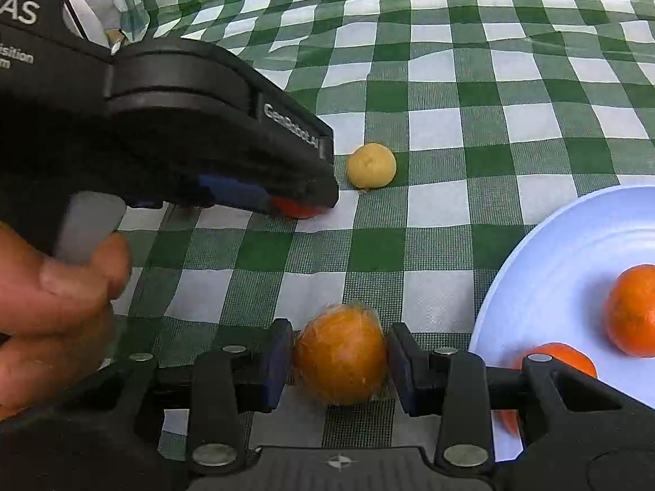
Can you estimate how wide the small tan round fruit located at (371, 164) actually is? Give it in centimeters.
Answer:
Approx. 2.8 centimeters
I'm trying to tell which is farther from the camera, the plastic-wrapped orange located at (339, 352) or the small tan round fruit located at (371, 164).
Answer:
The small tan round fruit
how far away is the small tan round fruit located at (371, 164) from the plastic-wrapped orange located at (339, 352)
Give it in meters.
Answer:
Approx. 0.132 meters
